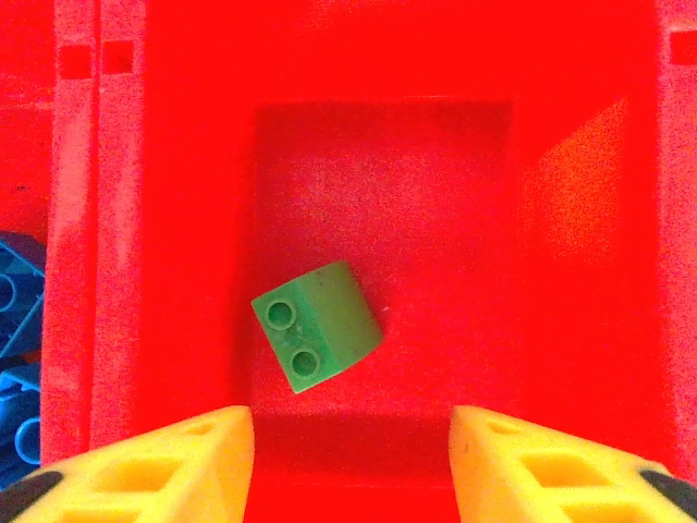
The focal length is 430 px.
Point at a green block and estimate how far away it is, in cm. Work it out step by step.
Pixel: (318, 321)
Endpoints: (296, 278), (342, 371)
Apparent size = √((342 − 296)² + (371 − 278)²) = 104 px
True size ≈ 3.1 cm
Depth = focal length × true size ÷ apparent size = 430 × 3.1 ÷ 104 = 12.8 cm
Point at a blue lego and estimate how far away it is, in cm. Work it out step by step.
Pixel: (23, 255)
Endpoints: (22, 234), (22, 353)
Apparent size = 353 − 234 = 119 px
True size ≈ 4.2 cm
Depth = focal length × true size ÷ apparent size = 430 × 4.2 ÷ 119 = 15.2 cm
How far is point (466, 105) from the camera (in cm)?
15.7
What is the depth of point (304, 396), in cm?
15.6
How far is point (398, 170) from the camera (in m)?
0.157
